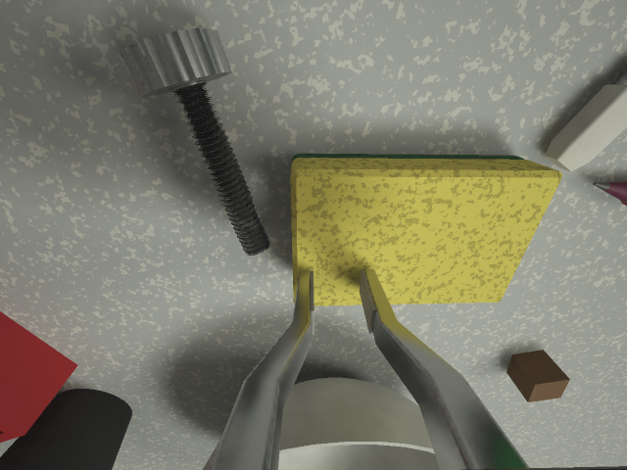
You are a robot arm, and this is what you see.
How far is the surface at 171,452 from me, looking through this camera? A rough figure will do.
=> about 238 mm
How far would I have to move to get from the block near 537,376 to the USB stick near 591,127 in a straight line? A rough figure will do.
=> about 155 mm
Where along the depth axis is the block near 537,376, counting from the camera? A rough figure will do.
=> about 174 mm
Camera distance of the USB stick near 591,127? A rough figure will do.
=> about 103 mm
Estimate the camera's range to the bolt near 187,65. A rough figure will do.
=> about 73 mm
